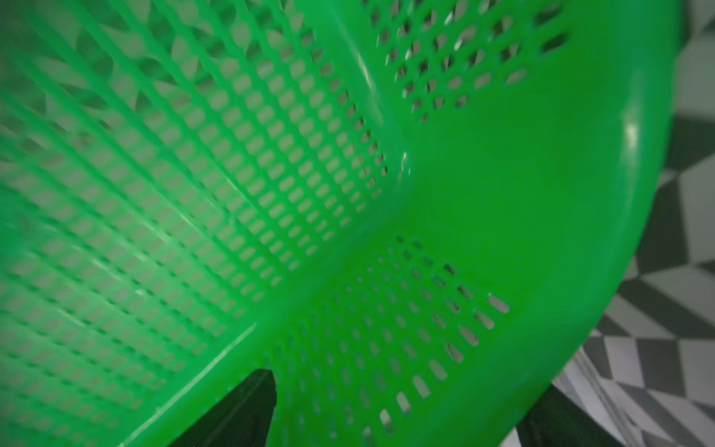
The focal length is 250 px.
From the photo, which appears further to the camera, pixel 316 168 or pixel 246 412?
pixel 316 168

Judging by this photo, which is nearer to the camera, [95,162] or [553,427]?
[553,427]

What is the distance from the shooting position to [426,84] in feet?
0.360

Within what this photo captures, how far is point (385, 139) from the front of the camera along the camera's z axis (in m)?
0.132

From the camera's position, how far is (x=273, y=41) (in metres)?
0.112

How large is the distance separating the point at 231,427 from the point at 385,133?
0.124 m

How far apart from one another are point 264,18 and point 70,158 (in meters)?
0.093

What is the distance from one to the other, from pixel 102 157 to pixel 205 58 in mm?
56

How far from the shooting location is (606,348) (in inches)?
5.18

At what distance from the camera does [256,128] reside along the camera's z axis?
11.9 centimetres

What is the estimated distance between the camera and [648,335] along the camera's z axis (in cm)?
10.7

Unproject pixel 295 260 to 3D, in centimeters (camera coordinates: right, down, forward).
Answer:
(-3.4, 1.9, 13.8)

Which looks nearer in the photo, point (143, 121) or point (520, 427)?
point (520, 427)

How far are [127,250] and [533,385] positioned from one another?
166 mm

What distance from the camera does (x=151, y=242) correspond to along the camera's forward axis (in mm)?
119

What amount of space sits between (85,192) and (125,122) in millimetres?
32

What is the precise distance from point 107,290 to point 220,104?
0.311 feet

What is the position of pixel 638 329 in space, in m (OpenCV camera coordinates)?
(0.131, 0.046, 0.111)

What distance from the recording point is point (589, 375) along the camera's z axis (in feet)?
0.487

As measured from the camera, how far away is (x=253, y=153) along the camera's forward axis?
4.78 inches

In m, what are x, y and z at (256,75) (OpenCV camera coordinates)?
(-0.044, -0.060, 0.113)
